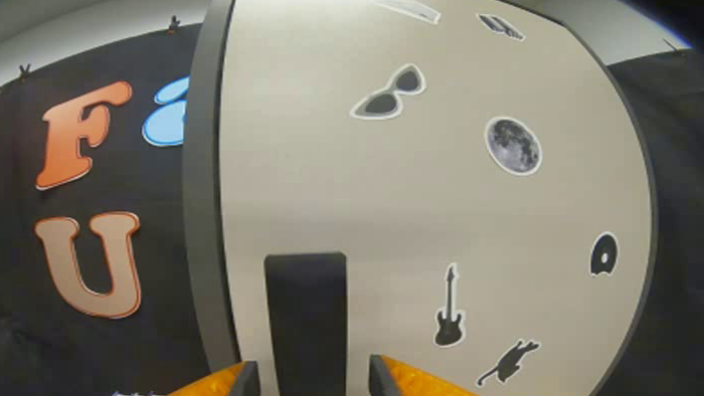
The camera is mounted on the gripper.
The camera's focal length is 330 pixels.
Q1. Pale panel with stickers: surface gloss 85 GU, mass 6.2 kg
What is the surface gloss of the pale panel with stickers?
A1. 85 GU

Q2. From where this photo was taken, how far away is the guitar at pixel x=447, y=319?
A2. About 17 centimetres.

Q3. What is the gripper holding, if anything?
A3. Nothing visible

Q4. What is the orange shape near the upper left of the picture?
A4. It is a letter F.

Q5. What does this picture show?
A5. A gripper's orange-tipped fingers are in front of a pale panel with a dark rectangle and several stickers, with large letters on a black backdrop behind it.

